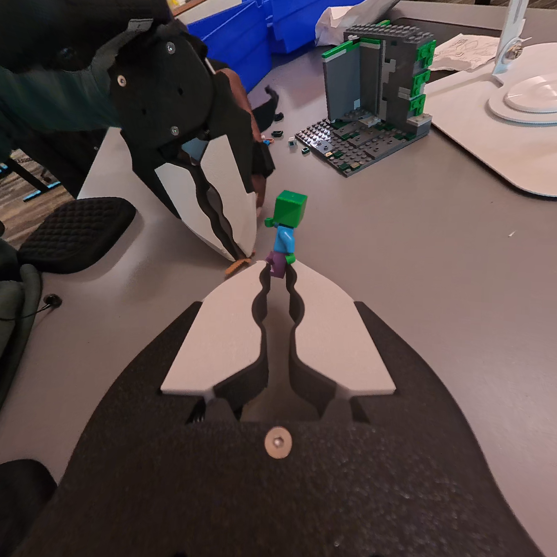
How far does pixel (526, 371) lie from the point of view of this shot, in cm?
About 11.9 cm
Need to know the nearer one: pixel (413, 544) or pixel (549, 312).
Pixel (413, 544)
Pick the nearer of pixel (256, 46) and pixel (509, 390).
Pixel (509, 390)
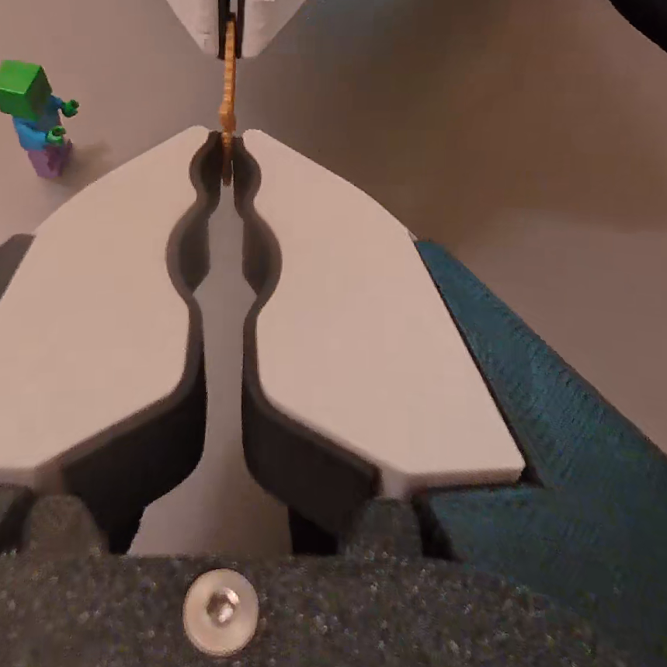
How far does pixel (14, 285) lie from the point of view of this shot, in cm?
About 8.0 cm
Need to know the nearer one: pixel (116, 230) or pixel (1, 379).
Pixel (1, 379)
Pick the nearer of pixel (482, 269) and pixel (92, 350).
Pixel (92, 350)
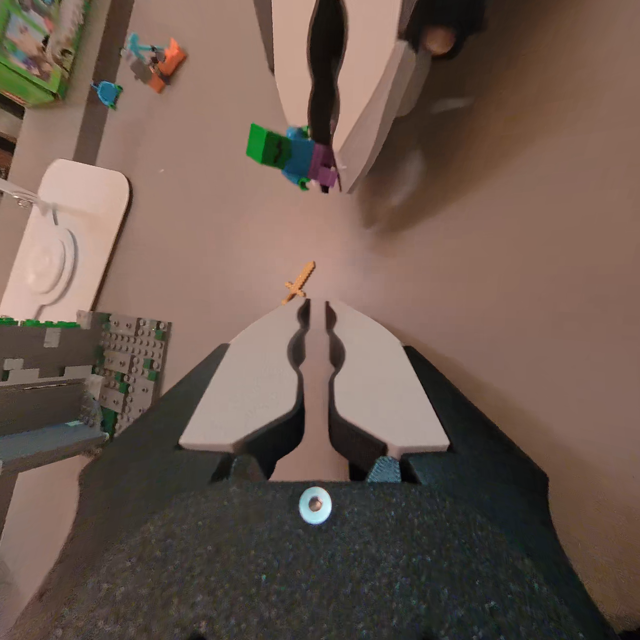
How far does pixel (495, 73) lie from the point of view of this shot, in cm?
About 14.9 cm
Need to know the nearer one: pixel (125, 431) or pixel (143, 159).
Pixel (125, 431)
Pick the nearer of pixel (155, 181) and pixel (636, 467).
Pixel (636, 467)
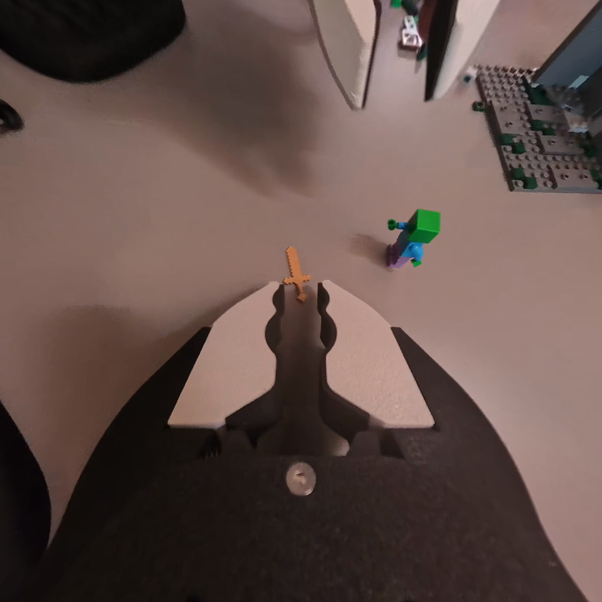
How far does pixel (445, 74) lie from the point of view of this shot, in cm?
About 9.1 cm
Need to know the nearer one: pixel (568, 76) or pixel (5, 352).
Pixel (5, 352)
